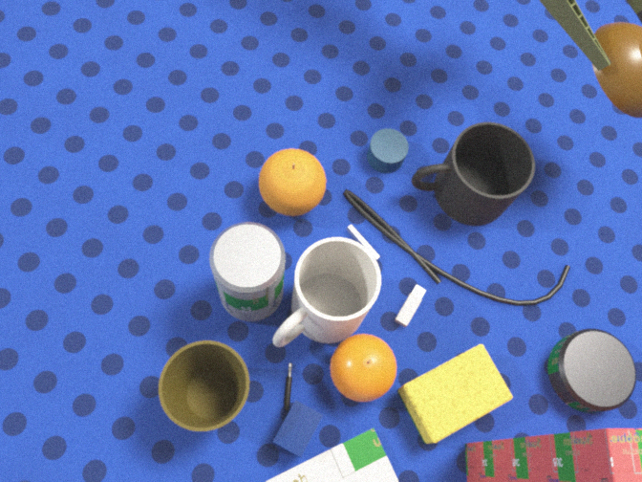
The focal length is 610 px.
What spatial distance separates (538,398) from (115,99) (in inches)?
22.80

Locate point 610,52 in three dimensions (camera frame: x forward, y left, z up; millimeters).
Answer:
(558, -272, 177)

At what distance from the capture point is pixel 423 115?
0.745m

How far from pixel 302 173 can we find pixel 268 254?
0.413ft

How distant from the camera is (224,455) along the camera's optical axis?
596mm

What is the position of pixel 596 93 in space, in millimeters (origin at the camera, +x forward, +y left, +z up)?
(777, -359, 192)

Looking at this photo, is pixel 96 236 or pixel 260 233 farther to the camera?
pixel 96 236

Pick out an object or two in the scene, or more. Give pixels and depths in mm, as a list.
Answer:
- sponge (454, 394): 593 mm
- cup (203, 385): 613 mm
- can (591, 371): 614 mm
- plug (410, 306): 650 mm

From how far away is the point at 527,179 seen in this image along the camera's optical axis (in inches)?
25.23

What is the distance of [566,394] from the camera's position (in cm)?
61.7

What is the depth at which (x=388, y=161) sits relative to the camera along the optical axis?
0.688 metres

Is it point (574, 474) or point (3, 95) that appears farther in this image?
point (3, 95)

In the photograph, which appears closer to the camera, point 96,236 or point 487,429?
point 487,429

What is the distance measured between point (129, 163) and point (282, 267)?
0.854ft

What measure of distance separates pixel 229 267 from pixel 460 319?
0.271 meters

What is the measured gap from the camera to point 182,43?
0.753 m

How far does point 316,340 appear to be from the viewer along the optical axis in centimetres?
63.8

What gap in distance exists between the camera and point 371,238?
2.244 ft
